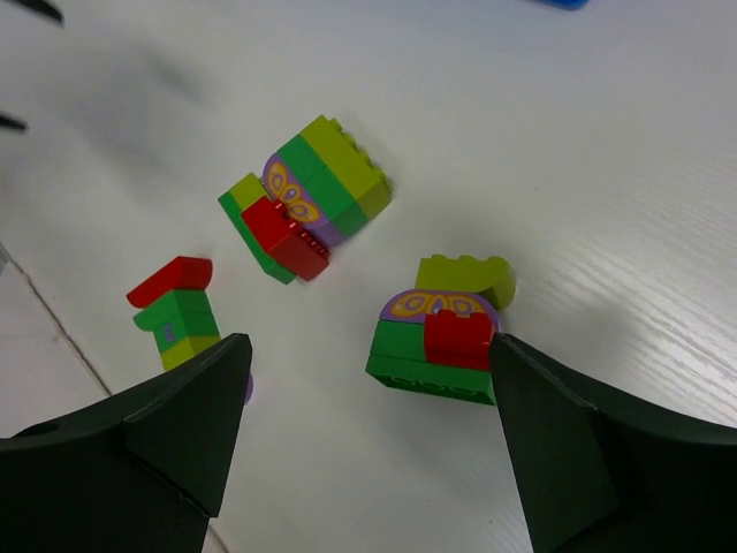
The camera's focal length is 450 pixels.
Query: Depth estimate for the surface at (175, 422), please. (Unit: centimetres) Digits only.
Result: 9.4
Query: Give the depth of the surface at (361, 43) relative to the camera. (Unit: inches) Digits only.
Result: 12.2
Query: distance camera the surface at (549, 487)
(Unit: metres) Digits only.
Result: 0.100
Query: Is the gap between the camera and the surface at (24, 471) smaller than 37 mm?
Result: no
